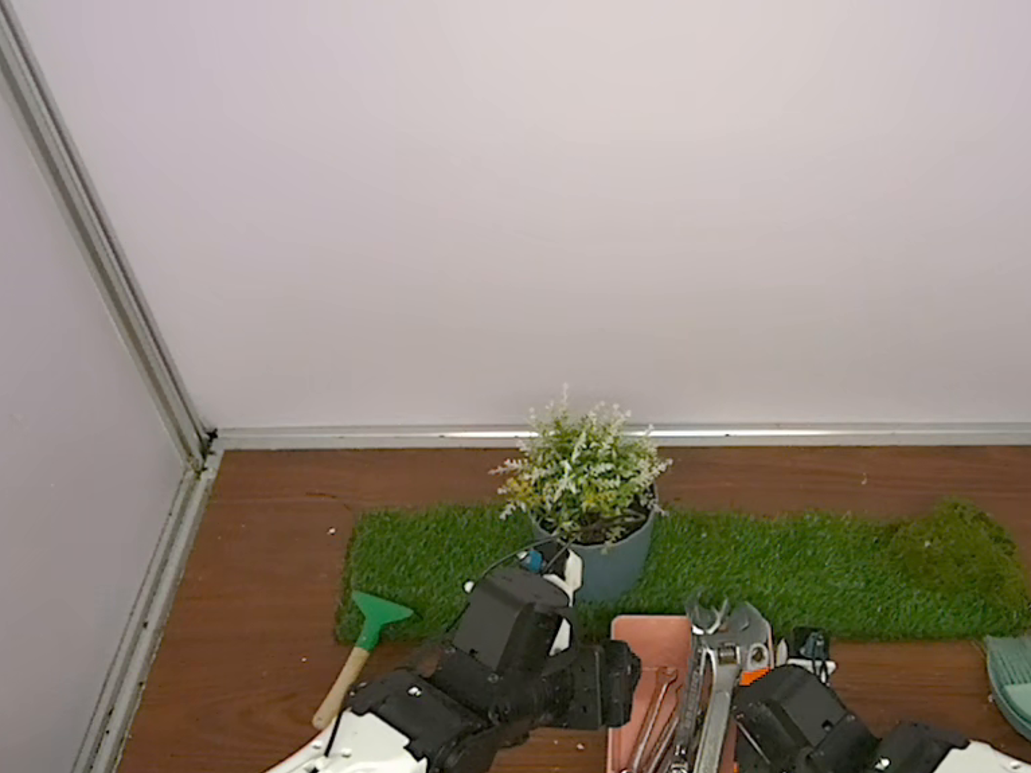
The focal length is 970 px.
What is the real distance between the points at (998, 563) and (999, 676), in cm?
12.6
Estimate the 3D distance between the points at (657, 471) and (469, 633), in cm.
37.6
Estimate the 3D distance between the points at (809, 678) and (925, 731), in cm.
8.3
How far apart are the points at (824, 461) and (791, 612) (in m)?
0.252
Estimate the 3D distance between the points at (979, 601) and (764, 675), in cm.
46.4
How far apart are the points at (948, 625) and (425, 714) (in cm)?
64.4
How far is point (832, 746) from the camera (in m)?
0.663
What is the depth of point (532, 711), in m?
0.701
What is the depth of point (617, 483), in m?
0.938
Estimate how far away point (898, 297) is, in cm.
109.8
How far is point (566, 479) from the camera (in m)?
0.921
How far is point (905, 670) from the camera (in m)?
1.025
